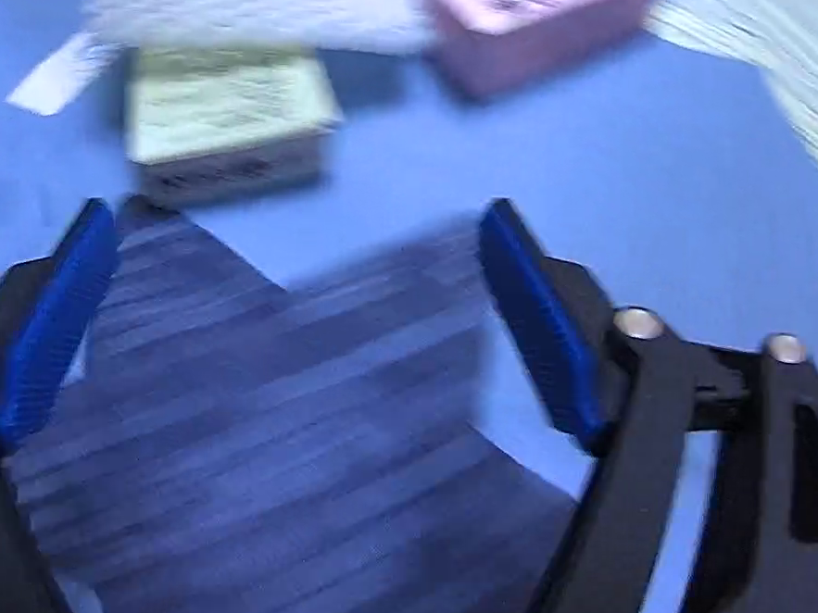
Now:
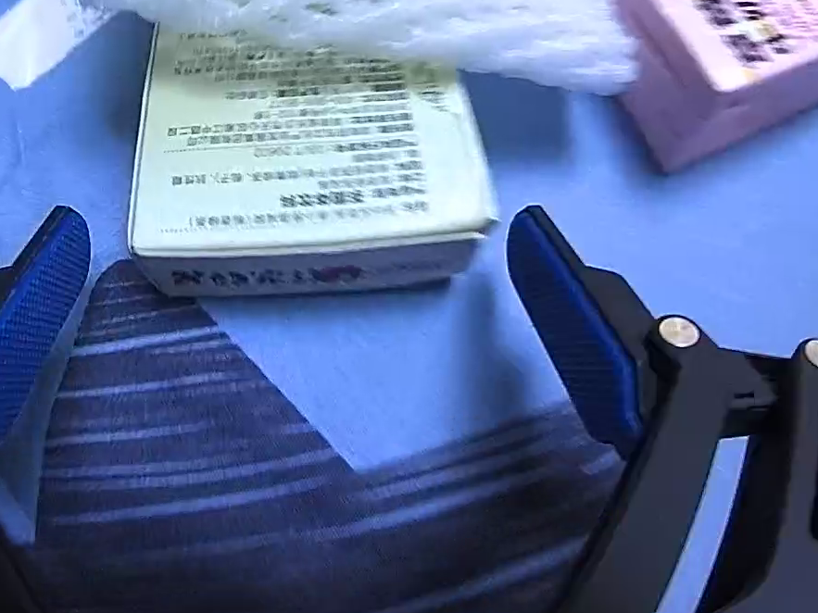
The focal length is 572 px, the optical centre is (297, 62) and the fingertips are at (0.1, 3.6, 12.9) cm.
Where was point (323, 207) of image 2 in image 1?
[239, 125]
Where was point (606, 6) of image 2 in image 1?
[405, 0]
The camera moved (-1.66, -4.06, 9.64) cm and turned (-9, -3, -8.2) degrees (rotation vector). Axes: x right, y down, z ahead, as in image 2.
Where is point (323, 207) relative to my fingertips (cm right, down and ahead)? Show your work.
Match in image 1: (239, 125)
Lens distortion: small
With the camera's turn undone = (239, 125) rotated by (9, 3, 8.2) degrees = (267, 28)
Shift in y = 28 - 207 = -179 px
Pixels from centre = 28 - 62 = -34 px
Depth = (focal length * move down - pixels from centre * move ahead) / shift = (572 * (-4.06) - (-34) * 9.64) / (-179) = (-2322.32 - (-327.76)) / (-179) = -1994.56 / (-179) = 11.1 cm
Right of the camera = (x - centre x) * depth / focal length = (323 - 297) * 11.1 / 572 = 0.5 cm
Down from the camera = (y - centre y) * depth / focal length = (207 - 62) * 11.1 / 572 = 2.8 cm
Offset = (right, down, depth) - fingertips = (0.5, 2.8, 11.1) - (0.1, 3.6, 12.9) = (0.4, -0.8, -1.8) cm
If I closed now, would that point be between the fingertips? maybe
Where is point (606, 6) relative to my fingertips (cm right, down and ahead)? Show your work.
Match in image 1: (405, 0)
Lens distortion: too large to triangulate
Depth by eye ~ 13.8 cm
Right of the camera ~ 8.4 cm
Down from the camera ~ -1.5 cm
Offset = (right, down, depth) - fingertips = (8.4, -1.5, 13.8) - (0.1, 3.6, 12.9) = (8.3, -5.1, 0.9) cm
If I closed now, would that point be between the fingertips? no
